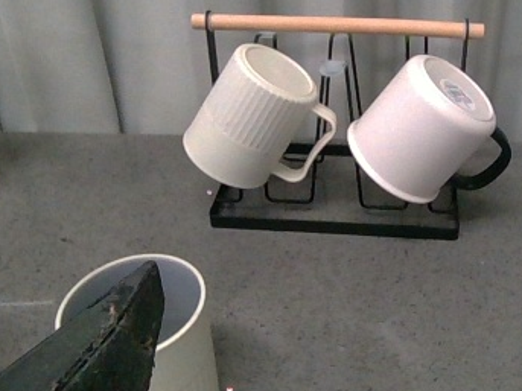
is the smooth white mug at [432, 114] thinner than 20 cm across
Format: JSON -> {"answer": true}
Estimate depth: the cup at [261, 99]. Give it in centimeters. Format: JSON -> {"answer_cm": 46.1}
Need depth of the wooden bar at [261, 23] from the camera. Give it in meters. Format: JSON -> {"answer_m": 0.519}
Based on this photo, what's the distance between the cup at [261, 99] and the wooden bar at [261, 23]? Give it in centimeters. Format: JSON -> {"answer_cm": 9.1}
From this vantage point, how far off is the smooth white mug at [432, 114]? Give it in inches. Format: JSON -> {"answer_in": 17.6}
